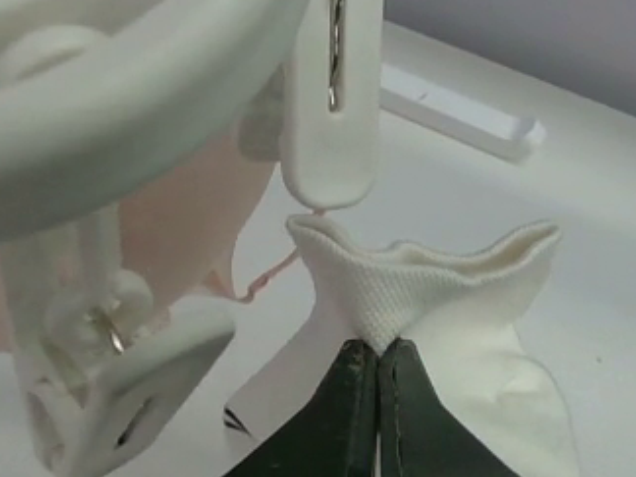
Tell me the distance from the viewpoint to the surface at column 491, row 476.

3.2 inches

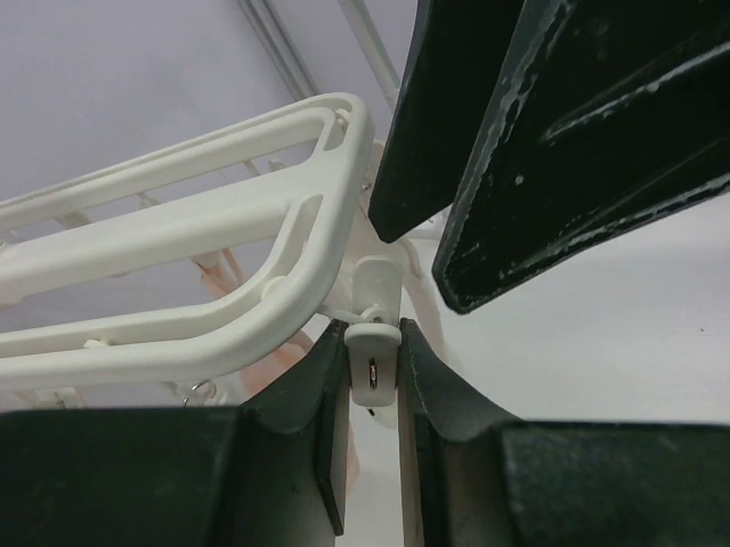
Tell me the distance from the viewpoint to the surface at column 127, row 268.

6.5 inches

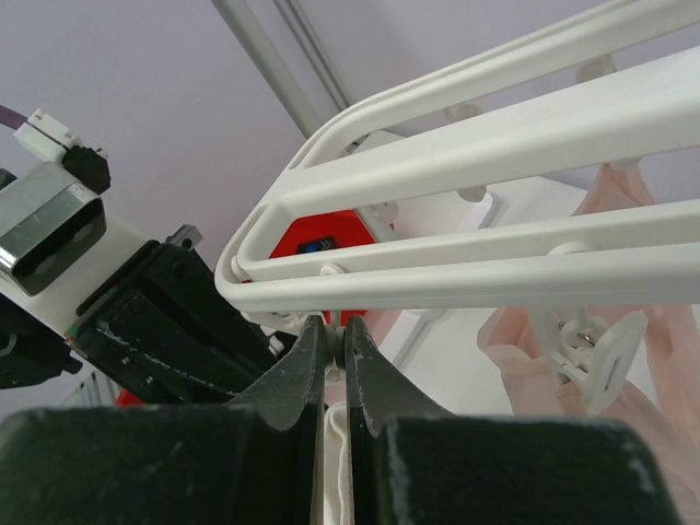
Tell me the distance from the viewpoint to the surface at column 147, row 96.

28.3 inches

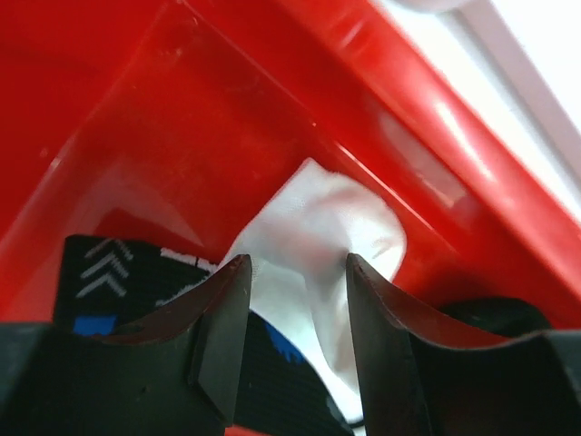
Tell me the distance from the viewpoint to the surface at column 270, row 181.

6.0 inches

